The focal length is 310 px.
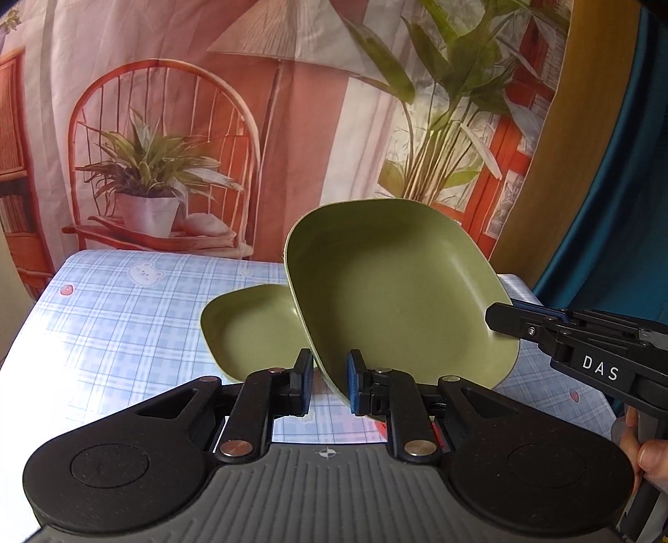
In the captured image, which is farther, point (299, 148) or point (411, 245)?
point (299, 148)

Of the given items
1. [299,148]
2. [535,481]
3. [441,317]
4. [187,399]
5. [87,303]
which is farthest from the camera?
[299,148]

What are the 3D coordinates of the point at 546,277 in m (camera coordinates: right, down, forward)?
(0.568, -0.005, 0.671)

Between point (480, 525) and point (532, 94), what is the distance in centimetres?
62.0

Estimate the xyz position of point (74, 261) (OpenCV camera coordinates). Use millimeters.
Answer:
(-412, -31, 396)

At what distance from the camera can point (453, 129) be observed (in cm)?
44.8

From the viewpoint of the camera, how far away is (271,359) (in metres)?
0.334

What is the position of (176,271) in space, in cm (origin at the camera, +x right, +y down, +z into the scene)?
(-22.0, -1.3, 43.2)

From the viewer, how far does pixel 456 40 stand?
13.93 inches

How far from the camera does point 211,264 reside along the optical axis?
466 millimetres

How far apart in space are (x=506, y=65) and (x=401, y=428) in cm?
57.1

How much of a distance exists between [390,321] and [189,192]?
0.443m

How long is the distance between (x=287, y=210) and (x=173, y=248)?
232 mm

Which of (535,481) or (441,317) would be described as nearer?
(535,481)

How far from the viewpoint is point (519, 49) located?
0.348 metres

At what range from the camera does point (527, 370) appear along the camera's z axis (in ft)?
1.277

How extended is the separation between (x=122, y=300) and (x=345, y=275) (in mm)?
323

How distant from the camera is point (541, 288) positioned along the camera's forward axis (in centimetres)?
68.9

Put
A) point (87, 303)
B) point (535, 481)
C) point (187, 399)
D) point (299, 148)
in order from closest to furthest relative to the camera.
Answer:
point (535, 481) → point (187, 399) → point (87, 303) → point (299, 148)

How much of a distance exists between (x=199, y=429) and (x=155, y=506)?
3.1cm

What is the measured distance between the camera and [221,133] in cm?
43.5

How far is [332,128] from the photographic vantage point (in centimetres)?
44.5

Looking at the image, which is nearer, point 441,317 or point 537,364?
point 441,317
